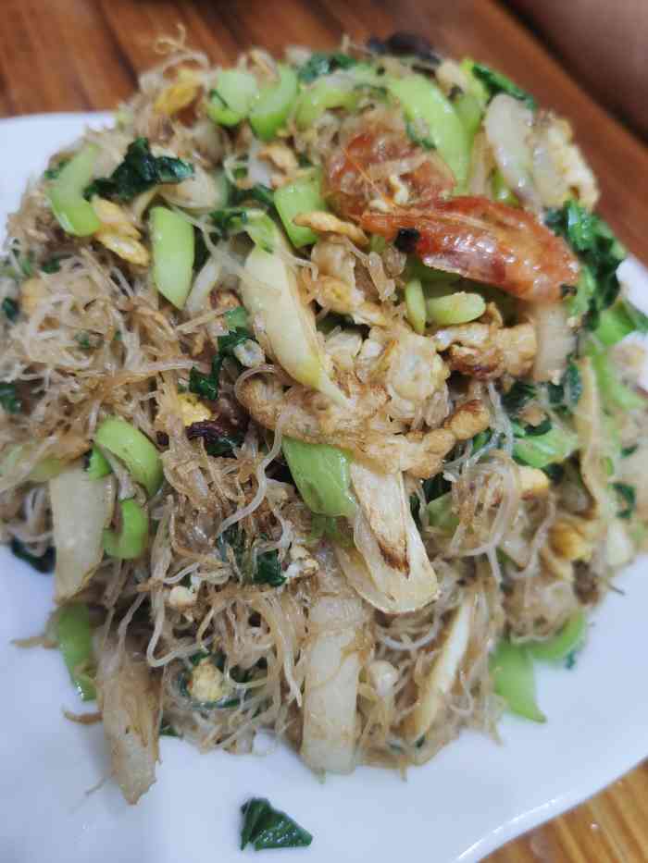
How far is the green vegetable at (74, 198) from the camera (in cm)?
16.9
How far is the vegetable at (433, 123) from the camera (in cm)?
16.3
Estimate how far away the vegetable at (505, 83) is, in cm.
19.1
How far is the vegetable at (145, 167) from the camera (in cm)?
16.1
